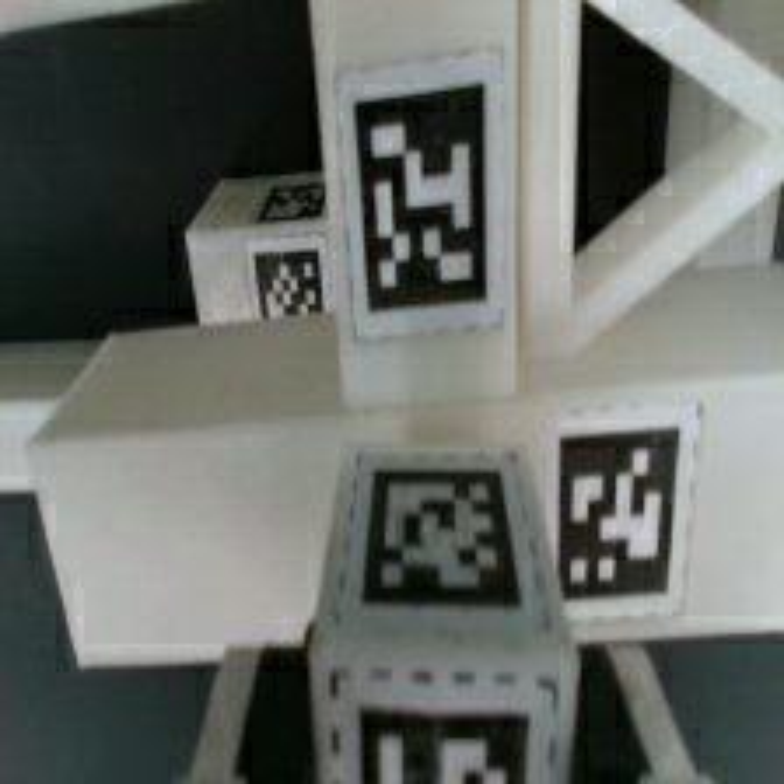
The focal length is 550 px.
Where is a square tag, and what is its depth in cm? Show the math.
Pixel: (421, 141)
Endpoints: (349, 200), (503, 191)
Size in pixels = sqrt((503 - 349)^2 + (200 - 191)^2) = 154 px
True size: about 2.4 cm
Distance = focal length * true size / size in pixels = 550 * 2.4 / 154 = 8.6 cm
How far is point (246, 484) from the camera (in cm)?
10.0
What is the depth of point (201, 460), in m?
0.100
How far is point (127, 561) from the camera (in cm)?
10.6
